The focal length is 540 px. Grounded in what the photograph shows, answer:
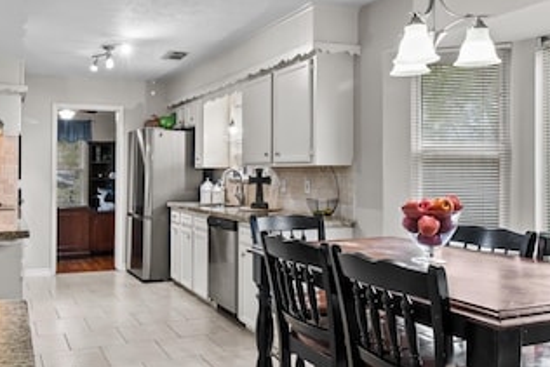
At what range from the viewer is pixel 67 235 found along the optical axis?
25.5 feet

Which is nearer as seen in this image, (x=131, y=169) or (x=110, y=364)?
(x=110, y=364)

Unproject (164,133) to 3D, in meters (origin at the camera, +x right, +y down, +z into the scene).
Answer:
(-1.31, -0.59, 6.25)

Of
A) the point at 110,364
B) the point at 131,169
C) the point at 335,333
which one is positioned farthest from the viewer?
the point at 131,169

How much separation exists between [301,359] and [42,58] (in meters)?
4.57

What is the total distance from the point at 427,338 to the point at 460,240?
92cm

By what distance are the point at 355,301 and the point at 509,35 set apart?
7.64ft

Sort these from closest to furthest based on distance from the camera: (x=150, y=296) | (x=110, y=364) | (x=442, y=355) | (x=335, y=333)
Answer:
(x=442, y=355)
(x=335, y=333)
(x=110, y=364)
(x=150, y=296)

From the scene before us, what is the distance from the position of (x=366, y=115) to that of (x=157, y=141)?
2946 millimetres

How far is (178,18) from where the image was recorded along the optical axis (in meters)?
4.32

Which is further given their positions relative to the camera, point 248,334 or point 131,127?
point 131,127

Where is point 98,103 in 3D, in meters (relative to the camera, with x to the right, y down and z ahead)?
(-2.31, -1.04, 6.82)

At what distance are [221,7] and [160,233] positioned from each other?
2989 millimetres

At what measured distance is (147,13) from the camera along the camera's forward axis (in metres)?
4.16

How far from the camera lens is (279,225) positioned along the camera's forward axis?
311 centimetres

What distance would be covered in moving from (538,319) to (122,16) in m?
3.66

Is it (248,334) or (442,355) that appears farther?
(248,334)

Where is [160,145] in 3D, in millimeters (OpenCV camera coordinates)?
(-1353, -449, 6247)

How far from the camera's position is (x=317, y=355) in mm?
2286

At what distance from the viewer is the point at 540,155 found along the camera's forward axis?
3.53 metres

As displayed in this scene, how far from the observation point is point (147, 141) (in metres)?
6.25

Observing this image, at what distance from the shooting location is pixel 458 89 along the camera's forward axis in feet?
12.5

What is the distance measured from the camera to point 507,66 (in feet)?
12.1
